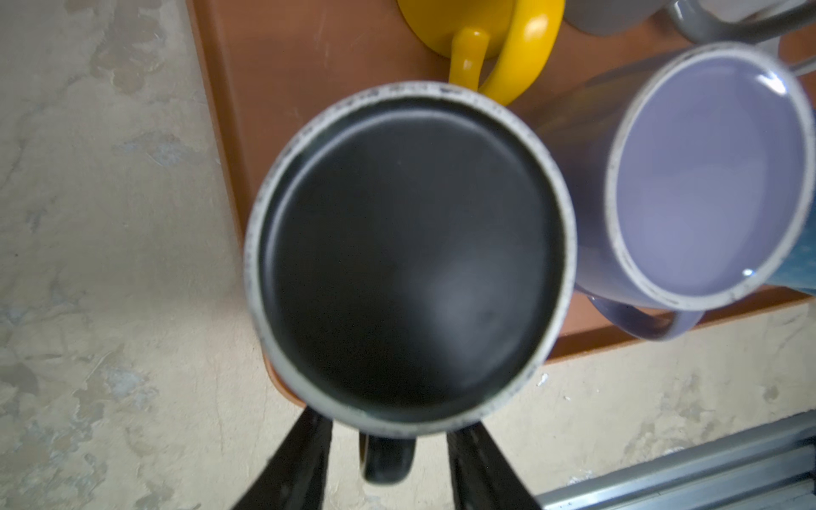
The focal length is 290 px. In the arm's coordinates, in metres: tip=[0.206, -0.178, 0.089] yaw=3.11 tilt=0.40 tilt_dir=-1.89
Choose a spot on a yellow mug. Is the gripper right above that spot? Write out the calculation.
Yellow mug: at (471, 30)
Going straight down, the gripper lands at: (373, 324)
Error right in the image ≈ 0.042 m
Error up in the image ≈ 0.136 m
Image right, in the arm's axes = (cos(yaw), sin(yaw)) = (cos(3.11), sin(3.11)) = (-1.000, 0.032)
Image up, in the arm's axes = (-sin(yaw), cos(yaw)) = (-0.032, -1.000)
Move = error right * image right + error up * image up = 0.042 * (-1.000, 0.032) + 0.136 * (-0.032, -1.000) = (-0.046, -0.135) m
New position = tip + move = (0.206, -0.178) + (-0.046, -0.135) = (0.160, -0.313) m
Length of the move = sqrt((-0.046)^2 + (-0.135)^2) = 0.143 m
Lined up (within 0.02 m)? 0.143 >= 0.02, so no
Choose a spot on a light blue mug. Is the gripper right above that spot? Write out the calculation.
Light blue mug: at (681, 144)
Going straight down, the gripper lands at: (373, 324)
Error right in the image ≈ 0.085 m
Error up in the image ≈ 0.079 m
Image right, in the arm's axes = (cos(yaw), sin(yaw)) = (cos(3.11), sin(3.11)) = (-1.000, 0.032)
Image up, in the arm's axes = (-sin(yaw), cos(yaw)) = (-0.032, -1.000)
Move = error right * image right + error up * image up = 0.085 * (-1.000, 0.032) + 0.079 * (-0.032, -1.000) = (-0.088, -0.076) m
New position = tip + move = (0.206, -0.178) + (-0.088, -0.076) = (0.118, -0.254) m
Length of the move = sqrt((-0.088)^2 + (-0.076)^2) = 0.116 m
Lined up (within 0.02 m)? 0.116 >= 0.02, so no
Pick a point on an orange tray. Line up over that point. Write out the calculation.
Orange tray: at (287, 55)
Going straight down, the gripper lands at: (373, 324)
Error right in the image ≈ -0.043 m
Error up in the image ≈ 0.136 m
Image right, in the arm's axes = (cos(yaw), sin(yaw)) = (cos(3.11), sin(3.11)) = (-1.000, 0.032)
Image up, in the arm's axes = (-sin(yaw), cos(yaw)) = (-0.032, -1.000)
Move = error right * image right + error up * image up = -0.043 * (-1.000, 0.032) + 0.136 * (-0.032, -1.000) = (0.039, -0.137) m
New position = tip + move = (0.206, -0.178) + (0.039, -0.137) = (0.245, -0.315) m
Length of the move = sqrt(0.039^2 + (-0.137)^2) = 0.142 m
Lined up before the move (within 0.02 m)? 0.142 >= 0.02, so no
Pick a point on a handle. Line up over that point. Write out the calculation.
Handle: at (644, 326)
Going straight down, the gripper lands at: (373, 324)
Error right in the image ≈ 0.127 m
Error up in the image ≈ 0.011 m
Image right, in the arm's axes = (cos(yaw), sin(yaw)) = (cos(3.11), sin(3.11)) = (-1.000, 0.032)
Image up, in the arm's axes = (-sin(yaw), cos(yaw)) = (-0.032, -1.000)
Move = error right * image right + error up * image up = 0.127 * (-1.000, 0.032) + 0.011 * (-0.032, -1.000) = (-0.127, -0.007) m
New position = tip + move = (0.206, -0.178) + (-0.127, -0.007) = (0.079, -0.185) m
Length of the move = sqrt((-0.127)^2 + (-0.007)^2) = 0.127 m
Lined up before the move (within 0.02 m)? 0.127 >= 0.02, so no
